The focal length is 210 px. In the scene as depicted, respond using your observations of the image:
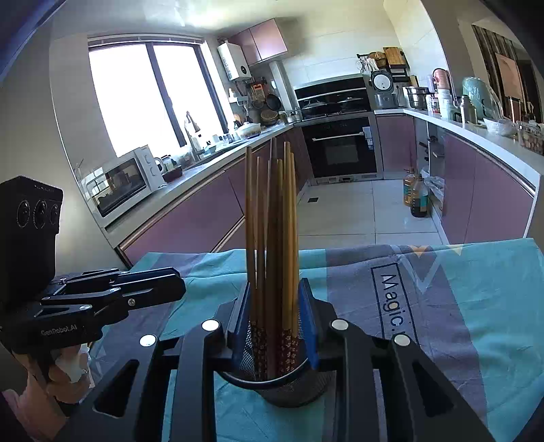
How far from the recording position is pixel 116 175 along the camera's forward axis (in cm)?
70.5

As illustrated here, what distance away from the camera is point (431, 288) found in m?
0.198

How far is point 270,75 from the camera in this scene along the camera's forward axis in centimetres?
218.9

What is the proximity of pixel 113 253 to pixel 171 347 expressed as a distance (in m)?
0.606

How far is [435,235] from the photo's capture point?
1168mm

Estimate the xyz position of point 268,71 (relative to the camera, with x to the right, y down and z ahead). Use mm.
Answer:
(-55, -2183, 2156)

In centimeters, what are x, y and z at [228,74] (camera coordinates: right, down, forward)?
(-51.4, -187.6, 185.5)

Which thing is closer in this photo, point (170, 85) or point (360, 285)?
point (360, 285)

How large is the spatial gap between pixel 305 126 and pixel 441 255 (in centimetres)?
220.8

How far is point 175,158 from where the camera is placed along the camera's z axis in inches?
54.00

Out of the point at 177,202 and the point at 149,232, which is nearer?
the point at 149,232

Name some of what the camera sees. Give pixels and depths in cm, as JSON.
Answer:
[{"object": "oven", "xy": [340, 150], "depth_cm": 207.7}, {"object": "holder", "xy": [289, 391], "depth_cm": 12.7}, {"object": "chopsticks", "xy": [272, 221], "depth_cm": 15.4}]

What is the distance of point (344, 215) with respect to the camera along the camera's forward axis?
1.743m

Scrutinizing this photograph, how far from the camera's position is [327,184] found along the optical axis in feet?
7.798

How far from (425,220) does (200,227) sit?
5.212ft

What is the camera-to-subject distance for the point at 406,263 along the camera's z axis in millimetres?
240

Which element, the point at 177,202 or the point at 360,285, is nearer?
the point at 360,285

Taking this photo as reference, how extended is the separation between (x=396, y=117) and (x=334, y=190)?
108.8cm
